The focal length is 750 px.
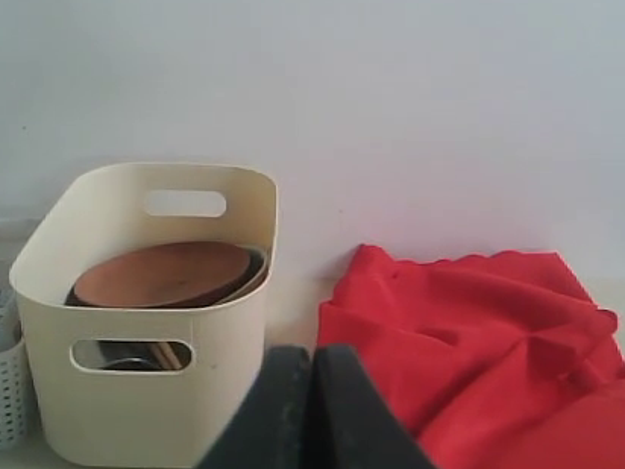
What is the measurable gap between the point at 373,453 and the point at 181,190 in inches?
24.55

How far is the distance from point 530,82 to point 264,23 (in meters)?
0.256

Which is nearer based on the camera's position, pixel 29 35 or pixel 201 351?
pixel 201 351

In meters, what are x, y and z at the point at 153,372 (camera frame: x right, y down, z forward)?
(-0.104, 0.090, 0.498)

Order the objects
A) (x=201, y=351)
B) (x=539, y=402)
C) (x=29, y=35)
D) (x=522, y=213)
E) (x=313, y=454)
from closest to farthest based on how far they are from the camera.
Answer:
(x=313, y=454)
(x=201, y=351)
(x=539, y=402)
(x=29, y=35)
(x=522, y=213)

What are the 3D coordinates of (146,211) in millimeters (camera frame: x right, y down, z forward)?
(-164, -23, 736)

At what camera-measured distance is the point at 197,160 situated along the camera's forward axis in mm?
728

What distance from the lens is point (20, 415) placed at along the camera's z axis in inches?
21.93

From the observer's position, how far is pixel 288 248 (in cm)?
78.0

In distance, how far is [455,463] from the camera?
49.2 cm

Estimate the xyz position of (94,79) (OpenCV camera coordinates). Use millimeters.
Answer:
(-201, -143, 684)

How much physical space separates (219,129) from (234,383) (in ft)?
0.920

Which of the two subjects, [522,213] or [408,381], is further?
[522,213]

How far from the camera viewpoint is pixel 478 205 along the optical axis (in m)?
0.766

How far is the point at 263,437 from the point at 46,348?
0.436 meters

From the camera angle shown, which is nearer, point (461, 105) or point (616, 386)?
point (616, 386)

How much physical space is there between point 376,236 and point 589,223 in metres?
0.221

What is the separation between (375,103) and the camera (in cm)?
70.7

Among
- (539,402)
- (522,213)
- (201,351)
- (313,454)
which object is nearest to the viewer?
(313,454)

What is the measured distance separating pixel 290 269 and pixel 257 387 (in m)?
0.692

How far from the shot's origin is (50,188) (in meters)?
0.735

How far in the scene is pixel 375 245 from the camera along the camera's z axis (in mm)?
783

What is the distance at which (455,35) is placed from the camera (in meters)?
0.677
